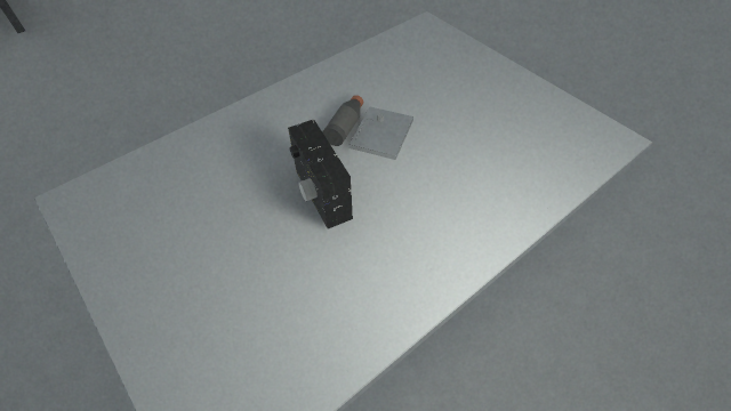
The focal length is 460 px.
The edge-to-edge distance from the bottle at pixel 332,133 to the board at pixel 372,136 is 0.8 centimeters.
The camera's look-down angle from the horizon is 52°.
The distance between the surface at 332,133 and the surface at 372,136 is 9.2 centimeters.
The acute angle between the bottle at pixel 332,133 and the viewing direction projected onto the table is 24°.
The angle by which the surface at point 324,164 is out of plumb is 90°.
